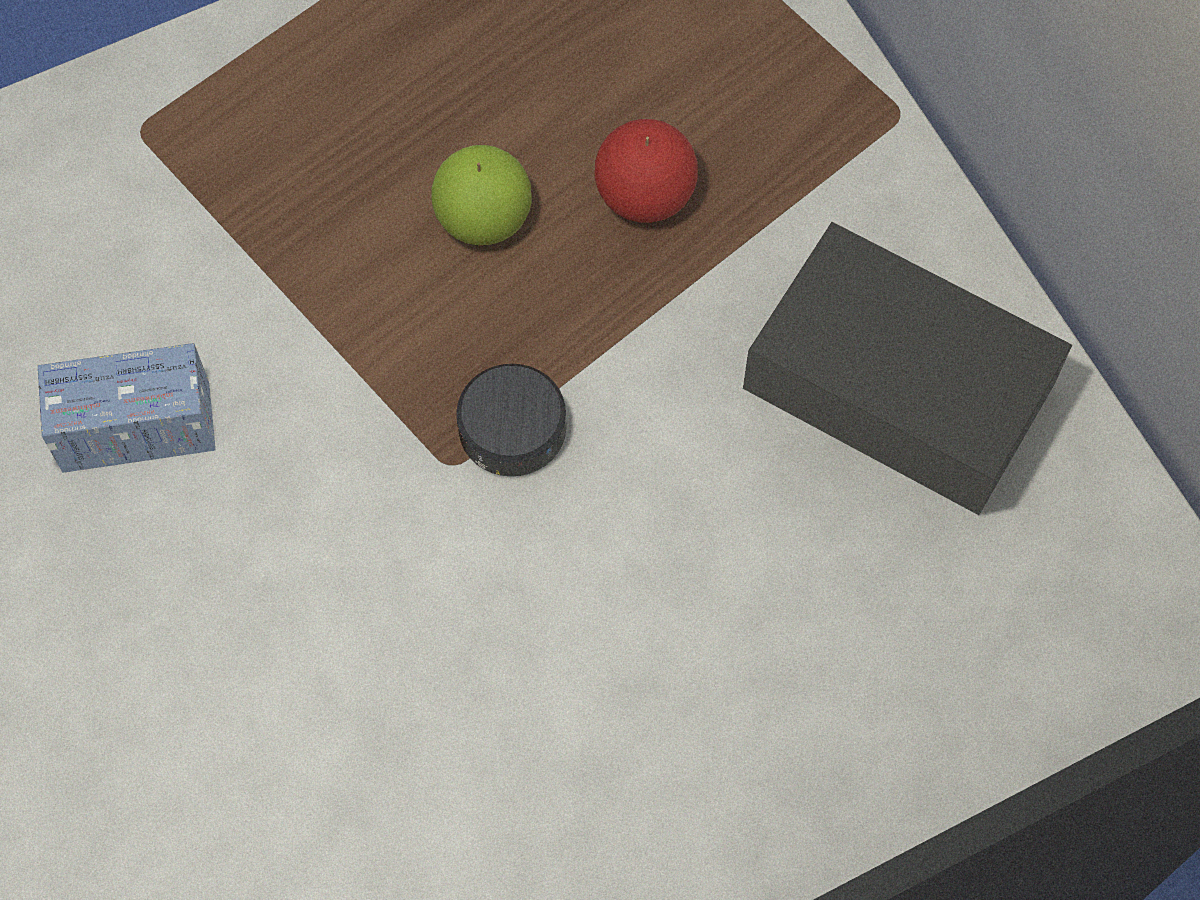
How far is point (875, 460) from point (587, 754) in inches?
12.90

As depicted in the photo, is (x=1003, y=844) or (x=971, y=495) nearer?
(x=1003, y=844)

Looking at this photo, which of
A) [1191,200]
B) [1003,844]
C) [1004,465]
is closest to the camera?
[1003,844]

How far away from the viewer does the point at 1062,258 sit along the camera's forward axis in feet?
6.52

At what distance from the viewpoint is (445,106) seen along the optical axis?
70.36 inches

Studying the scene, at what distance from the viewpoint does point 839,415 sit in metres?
1.62

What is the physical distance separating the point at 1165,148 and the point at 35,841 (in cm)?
103.9

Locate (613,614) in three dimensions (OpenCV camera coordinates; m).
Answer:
(0.010, 0.125, 1.600)

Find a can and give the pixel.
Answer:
(511, 419)

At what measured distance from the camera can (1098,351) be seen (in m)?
2.00

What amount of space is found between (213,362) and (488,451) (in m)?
0.25

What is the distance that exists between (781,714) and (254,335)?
20.52 inches

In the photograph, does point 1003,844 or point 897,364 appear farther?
point 897,364

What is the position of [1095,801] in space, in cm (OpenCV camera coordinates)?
(30.8, 21.9, 130.9)

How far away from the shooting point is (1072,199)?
1.92 meters

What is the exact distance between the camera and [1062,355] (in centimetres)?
161.4

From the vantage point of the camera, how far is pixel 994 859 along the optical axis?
1315 millimetres

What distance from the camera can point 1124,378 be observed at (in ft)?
6.48
